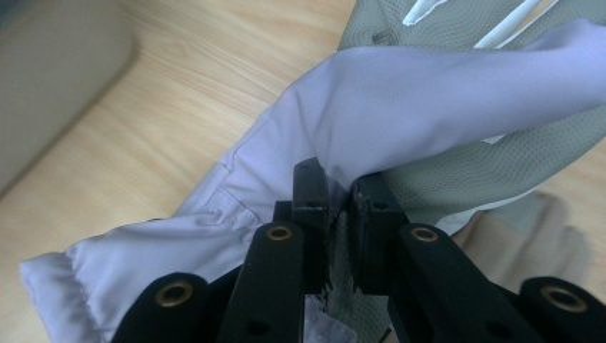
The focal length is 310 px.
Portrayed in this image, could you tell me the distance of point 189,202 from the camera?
18.1 centimetres

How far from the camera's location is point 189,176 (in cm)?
19.3

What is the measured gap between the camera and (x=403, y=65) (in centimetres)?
9.4

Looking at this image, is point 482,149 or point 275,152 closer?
point 482,149

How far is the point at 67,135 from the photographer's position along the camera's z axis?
7.99 inches

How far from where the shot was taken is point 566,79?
0.245 feet

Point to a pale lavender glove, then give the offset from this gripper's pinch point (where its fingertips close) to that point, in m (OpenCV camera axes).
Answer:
(399, 107), offset (0.019, -0.025, -0.023)

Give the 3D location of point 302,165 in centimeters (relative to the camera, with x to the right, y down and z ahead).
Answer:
(0.0, -0.2, 10.7)

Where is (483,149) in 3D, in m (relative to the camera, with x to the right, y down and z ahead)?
(0.065, -0.008, 0.110)

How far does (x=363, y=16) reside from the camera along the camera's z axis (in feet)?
0.485

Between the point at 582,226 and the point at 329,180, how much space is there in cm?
16.9

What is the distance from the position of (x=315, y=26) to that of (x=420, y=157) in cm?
16.9

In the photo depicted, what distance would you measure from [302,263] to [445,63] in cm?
7.0

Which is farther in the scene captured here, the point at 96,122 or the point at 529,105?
the point at 96,122

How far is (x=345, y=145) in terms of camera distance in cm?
9.7

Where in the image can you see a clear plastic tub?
(49, 70)

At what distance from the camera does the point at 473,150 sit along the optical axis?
111mm

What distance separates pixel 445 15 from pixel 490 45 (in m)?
0.024

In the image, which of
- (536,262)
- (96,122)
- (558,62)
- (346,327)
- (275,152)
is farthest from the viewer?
(96,122)
